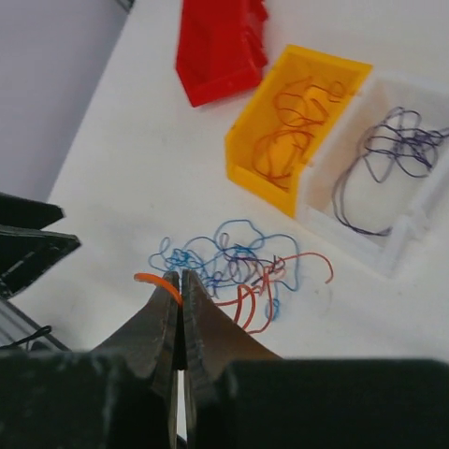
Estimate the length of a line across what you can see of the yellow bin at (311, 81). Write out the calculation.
Actual size ≈ 18.2 cm
Edge pixels: (251, 192), (325, 53)
Apparent size = √((325 - 251)² + (192 - 53)²) = 157 px
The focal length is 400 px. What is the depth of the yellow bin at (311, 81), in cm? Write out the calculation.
Distance from the camera = focal length · actual size / apparent size = 400 · 18.2 / 157 = 46.4 cm
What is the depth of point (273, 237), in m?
0.52
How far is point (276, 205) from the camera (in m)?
0.50
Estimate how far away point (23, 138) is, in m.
0.84
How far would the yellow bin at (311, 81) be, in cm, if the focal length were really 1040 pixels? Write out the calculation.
Distance from the camera = focal length · actual size / apparent size = 1040 · 18.2 / 157 = 120.6 cm
